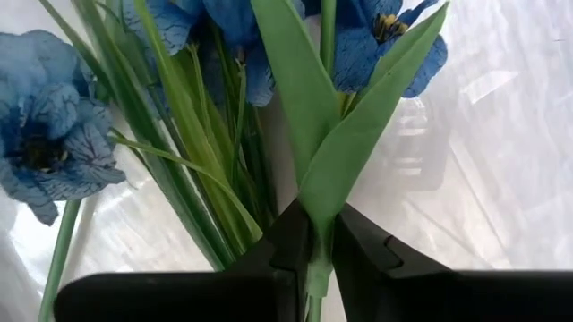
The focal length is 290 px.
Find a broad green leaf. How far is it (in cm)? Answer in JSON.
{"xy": [309, 99], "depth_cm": 8.2}
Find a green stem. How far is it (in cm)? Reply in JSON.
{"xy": [58, 249], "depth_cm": 12.4}
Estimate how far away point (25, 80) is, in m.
0.074
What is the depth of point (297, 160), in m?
0.089
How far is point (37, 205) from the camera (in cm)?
8.1
